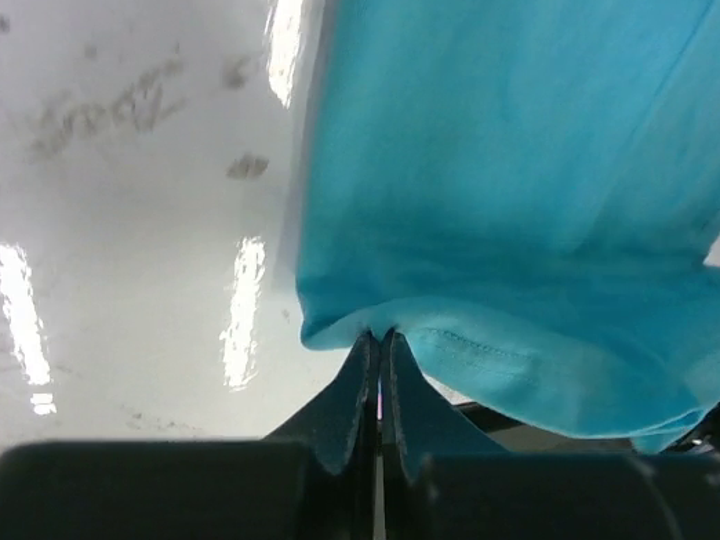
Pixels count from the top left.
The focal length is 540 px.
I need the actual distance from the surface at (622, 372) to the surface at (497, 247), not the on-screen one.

2.4 inches

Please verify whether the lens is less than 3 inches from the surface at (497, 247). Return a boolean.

false

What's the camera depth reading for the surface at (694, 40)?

6.5 inches

